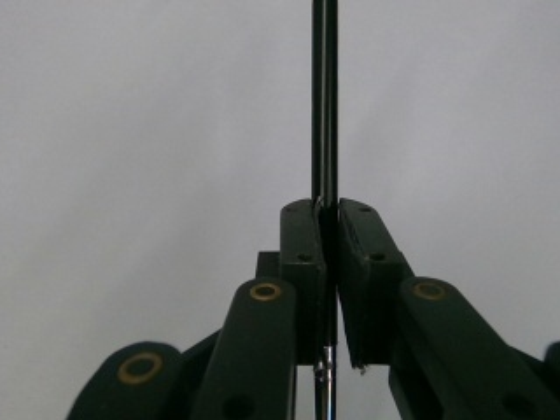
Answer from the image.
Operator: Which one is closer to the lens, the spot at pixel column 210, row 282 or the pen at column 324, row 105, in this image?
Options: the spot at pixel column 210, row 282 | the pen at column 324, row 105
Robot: the pen at column 324, row 105
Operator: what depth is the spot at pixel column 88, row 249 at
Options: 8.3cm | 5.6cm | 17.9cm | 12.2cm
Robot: 17.9cm
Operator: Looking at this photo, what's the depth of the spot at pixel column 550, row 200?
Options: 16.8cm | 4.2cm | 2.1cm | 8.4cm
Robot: 16.8cm
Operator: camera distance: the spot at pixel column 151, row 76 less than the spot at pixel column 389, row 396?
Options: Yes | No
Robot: No
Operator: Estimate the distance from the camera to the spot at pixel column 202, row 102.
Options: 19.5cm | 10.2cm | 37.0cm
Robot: 19.5cm
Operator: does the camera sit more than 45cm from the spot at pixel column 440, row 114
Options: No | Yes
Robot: No
